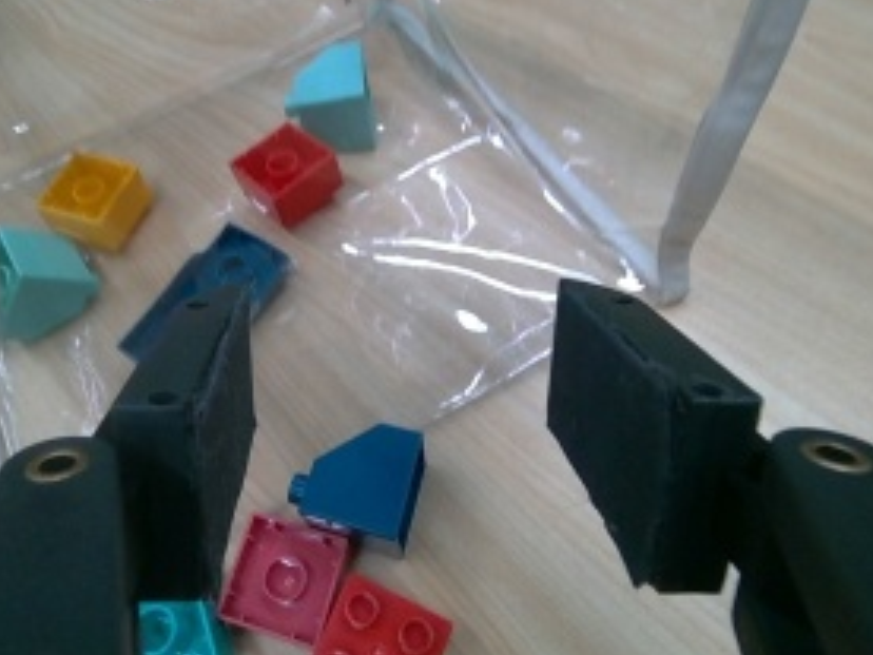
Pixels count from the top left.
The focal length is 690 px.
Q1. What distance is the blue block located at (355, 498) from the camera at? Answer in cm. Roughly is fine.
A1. About 19 centimetres.

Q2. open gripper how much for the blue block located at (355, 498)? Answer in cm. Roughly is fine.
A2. I'd estimate 3 centimetres.

